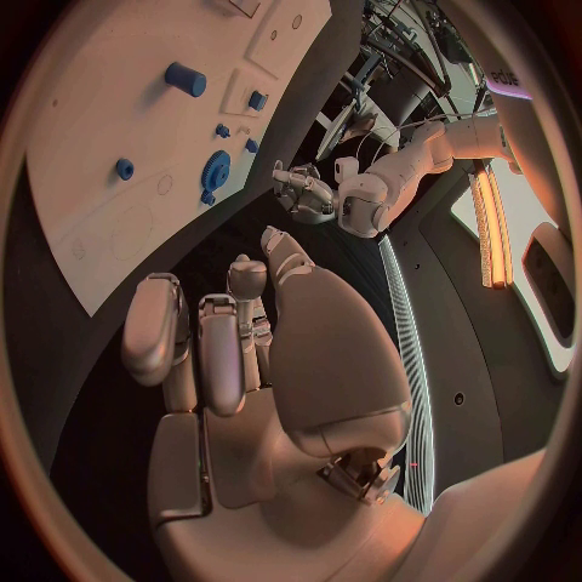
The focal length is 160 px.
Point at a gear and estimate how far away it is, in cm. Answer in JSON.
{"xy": [218, 167], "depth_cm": 22.1}
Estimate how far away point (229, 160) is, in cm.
24.0
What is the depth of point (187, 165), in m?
0.17
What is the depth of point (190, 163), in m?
0.18
